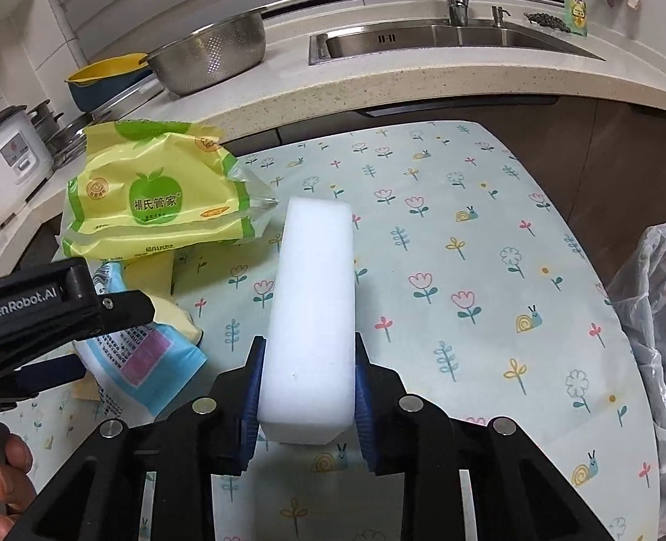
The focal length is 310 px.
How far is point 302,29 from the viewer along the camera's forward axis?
66.6 centimetres

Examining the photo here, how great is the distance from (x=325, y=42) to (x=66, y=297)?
30.47 inches

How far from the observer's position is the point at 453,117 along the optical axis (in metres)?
0.344

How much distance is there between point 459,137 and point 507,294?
0.204m

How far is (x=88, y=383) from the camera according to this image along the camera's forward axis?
7.17 inches

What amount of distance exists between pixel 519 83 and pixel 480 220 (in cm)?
25.1

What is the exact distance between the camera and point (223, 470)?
64 millimetres

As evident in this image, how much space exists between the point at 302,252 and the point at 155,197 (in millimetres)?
145

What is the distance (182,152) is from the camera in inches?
7.59

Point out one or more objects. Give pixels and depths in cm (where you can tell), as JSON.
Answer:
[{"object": "sink", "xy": [449, 35], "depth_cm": 60.4}, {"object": "rice cooker", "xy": [8, 155]}, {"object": "white foam block", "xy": [312, 312], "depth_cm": 11.2}, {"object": "floral cloth", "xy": [483, 257], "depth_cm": 19.7}, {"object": "steel colander", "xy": [209, 53], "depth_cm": 41.4}]

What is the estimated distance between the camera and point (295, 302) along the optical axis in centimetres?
11.4

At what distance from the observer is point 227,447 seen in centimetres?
6.5

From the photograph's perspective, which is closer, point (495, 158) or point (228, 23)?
point (495, 158)

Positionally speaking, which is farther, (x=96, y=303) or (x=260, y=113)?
(x=260, y=113)

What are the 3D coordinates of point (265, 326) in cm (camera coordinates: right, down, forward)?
(-4.4, 3.7, 20.0)

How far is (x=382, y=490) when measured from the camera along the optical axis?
0.122 metres

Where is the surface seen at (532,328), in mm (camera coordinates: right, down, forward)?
(117, 34, 156)

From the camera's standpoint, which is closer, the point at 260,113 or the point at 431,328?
the point at 431,328
